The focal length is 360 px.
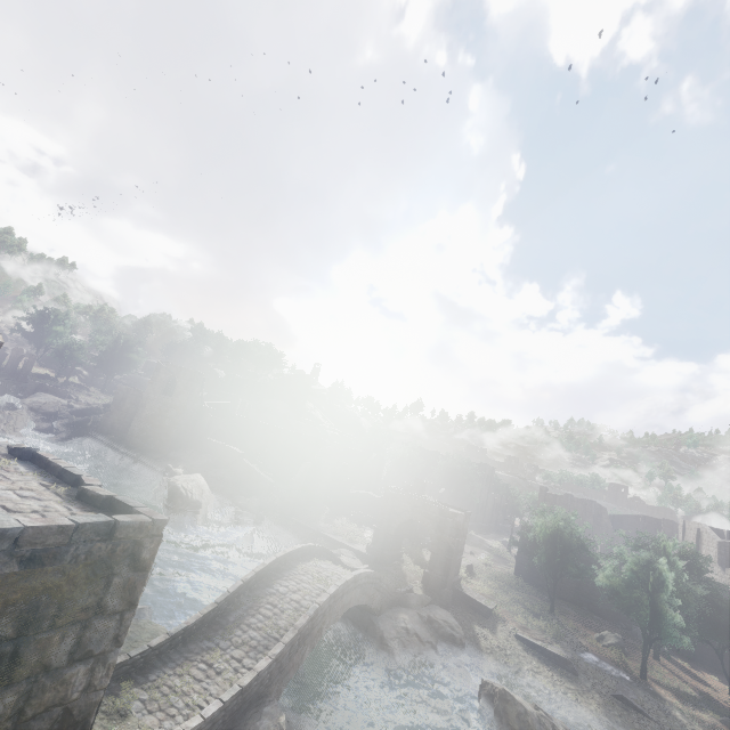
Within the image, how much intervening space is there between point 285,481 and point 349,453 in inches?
505

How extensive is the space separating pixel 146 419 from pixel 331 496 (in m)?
26.1

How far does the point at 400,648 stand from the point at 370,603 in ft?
11.0

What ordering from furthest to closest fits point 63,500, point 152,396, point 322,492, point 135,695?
1. point 152,396
2. point 322,492
3. point 135,695
4. point 63,500

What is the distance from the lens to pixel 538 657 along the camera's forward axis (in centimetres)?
2469

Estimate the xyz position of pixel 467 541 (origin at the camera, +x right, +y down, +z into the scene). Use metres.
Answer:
(15.62, 26.96, 55.84)

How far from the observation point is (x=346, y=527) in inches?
1505

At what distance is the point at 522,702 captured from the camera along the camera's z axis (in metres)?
17.8

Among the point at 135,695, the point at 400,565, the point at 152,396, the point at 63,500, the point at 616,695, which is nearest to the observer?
the point at 63,500

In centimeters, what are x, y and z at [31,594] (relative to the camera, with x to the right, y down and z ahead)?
(-462, 318, 505)

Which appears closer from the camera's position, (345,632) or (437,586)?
(345,632)

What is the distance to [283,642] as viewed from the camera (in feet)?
46.8

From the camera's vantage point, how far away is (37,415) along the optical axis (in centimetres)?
4800

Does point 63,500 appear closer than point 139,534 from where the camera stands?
No

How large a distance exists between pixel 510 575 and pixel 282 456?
105 ft

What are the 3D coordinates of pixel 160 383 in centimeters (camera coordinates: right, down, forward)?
(-2724, 250, 4856)

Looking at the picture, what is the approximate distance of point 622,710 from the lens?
21781 millimetres

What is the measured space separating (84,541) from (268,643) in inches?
497

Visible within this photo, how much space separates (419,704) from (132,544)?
64.5 ft

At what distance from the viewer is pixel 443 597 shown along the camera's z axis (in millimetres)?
27328

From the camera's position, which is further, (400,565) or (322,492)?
(322,492)

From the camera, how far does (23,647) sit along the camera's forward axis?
5023 mm

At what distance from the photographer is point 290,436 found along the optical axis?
53.6 m
